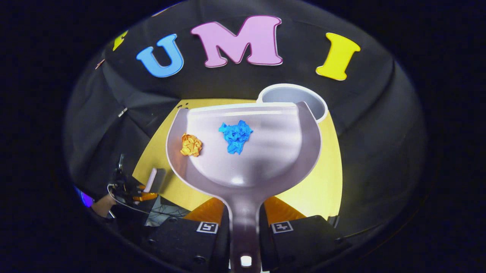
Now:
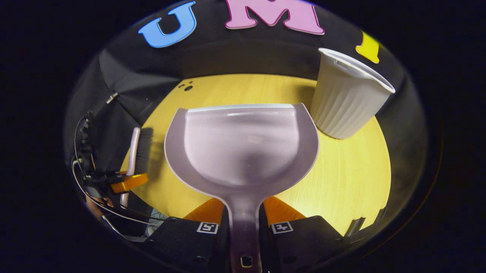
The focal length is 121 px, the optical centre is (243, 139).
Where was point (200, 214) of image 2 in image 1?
on the gripper
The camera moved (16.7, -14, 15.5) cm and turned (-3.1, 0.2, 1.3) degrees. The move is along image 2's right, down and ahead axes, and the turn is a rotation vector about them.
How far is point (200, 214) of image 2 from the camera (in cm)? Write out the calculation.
In image 1: it moves with the camera, so can't triangulate
Estimated depth ~ 8.4 cm
